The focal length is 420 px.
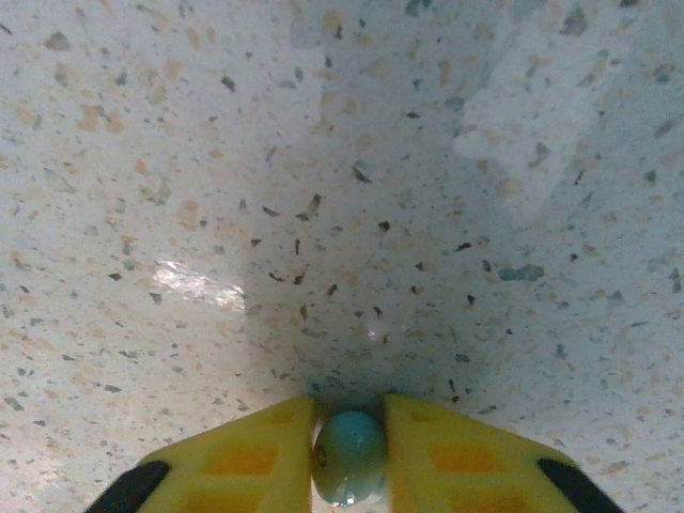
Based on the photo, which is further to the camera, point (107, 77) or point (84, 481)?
point (84, 481)

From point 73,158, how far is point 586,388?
4.15 inches

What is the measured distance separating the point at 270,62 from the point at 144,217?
0.116 ft

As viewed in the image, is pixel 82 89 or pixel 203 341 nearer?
pixel 82 89

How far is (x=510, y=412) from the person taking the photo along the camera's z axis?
89mm

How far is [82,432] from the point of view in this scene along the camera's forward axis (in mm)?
105

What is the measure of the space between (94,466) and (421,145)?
0.117 meters

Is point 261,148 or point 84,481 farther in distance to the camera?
point 84,481

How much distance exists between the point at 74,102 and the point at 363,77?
46mm

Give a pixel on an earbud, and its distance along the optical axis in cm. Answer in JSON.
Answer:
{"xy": [348, 457], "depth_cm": 7.9}

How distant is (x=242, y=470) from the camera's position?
0.070 meters

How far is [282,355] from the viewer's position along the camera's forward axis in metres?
0.087

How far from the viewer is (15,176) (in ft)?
0.237

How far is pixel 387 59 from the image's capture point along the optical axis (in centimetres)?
5.9

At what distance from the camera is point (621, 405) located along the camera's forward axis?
0.282 feet

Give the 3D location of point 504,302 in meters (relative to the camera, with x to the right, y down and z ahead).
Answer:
(0.030, 0.008, 0.076)

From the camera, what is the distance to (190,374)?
3.61 inches

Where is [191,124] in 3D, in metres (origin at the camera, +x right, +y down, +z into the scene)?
(-0.024, -0.021, 0.065)
